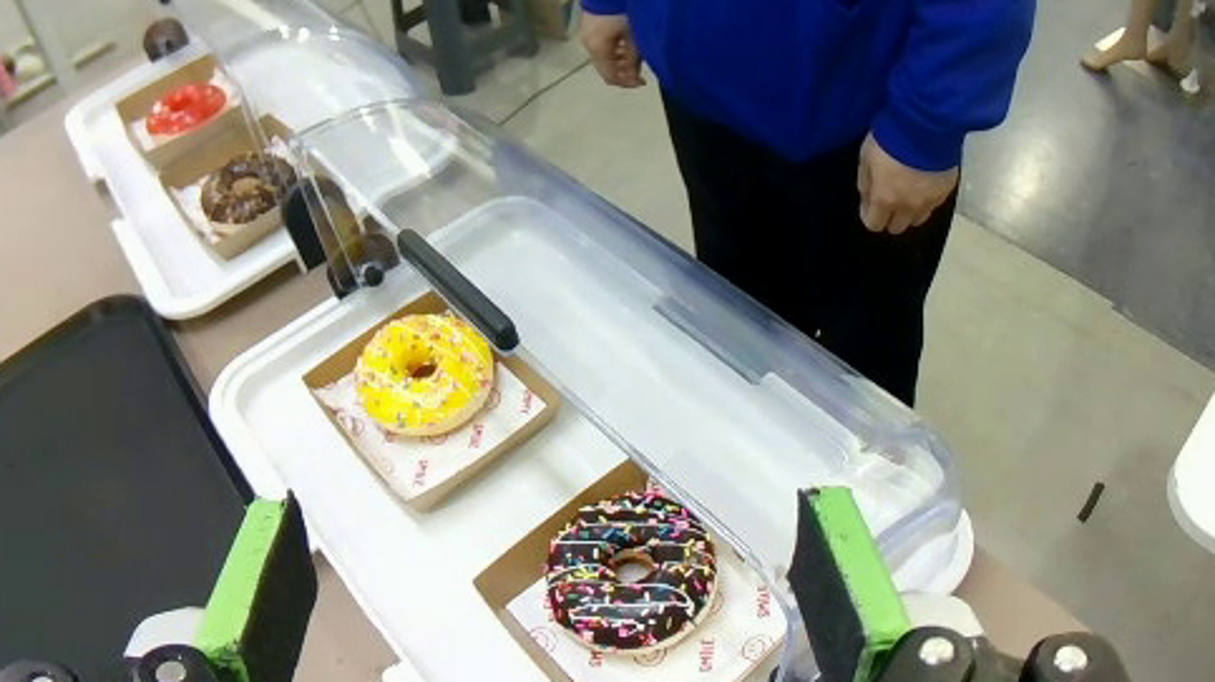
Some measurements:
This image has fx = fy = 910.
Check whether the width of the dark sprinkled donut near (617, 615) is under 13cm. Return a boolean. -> true
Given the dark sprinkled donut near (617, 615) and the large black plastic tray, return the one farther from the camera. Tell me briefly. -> The more distant is the large black plastic tray.
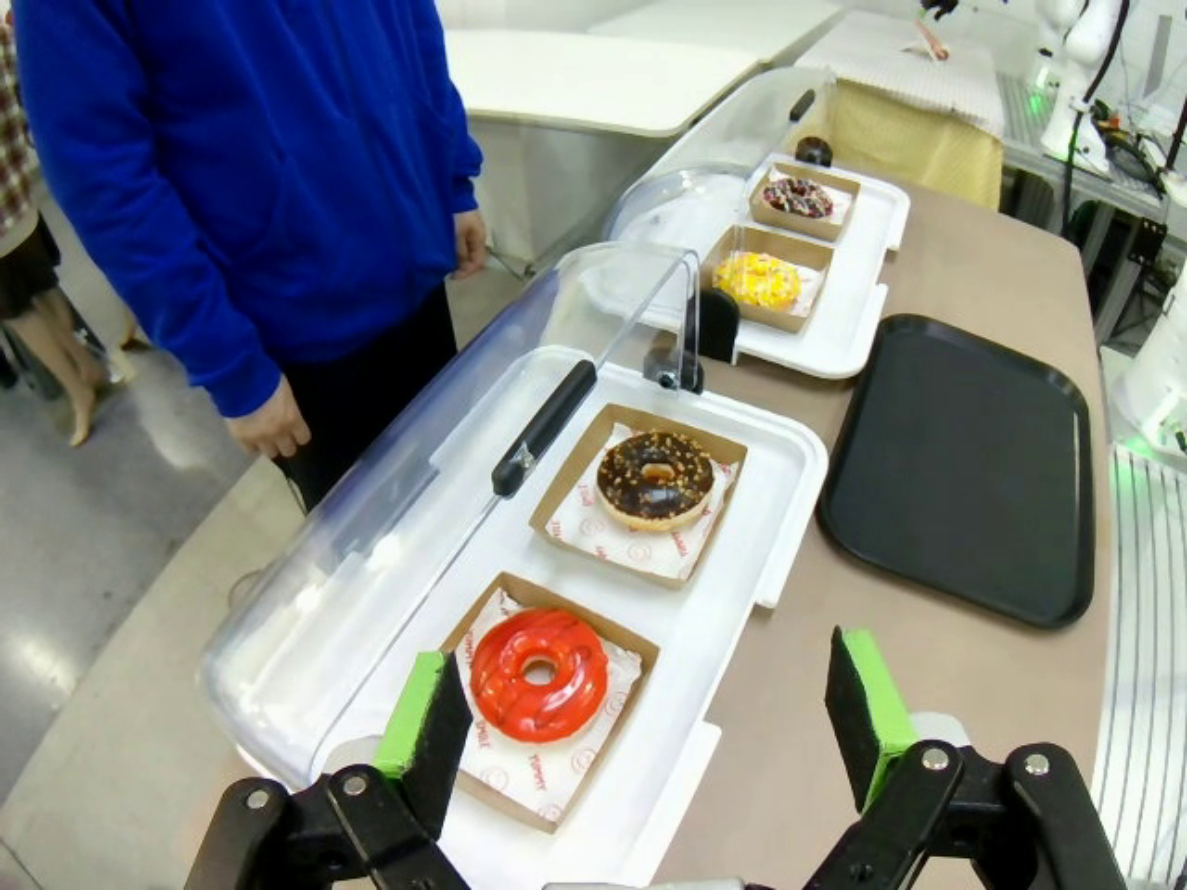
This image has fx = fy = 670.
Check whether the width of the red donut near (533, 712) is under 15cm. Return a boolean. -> true
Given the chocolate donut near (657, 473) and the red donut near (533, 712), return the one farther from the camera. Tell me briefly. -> The more distant is the chocolate donut.
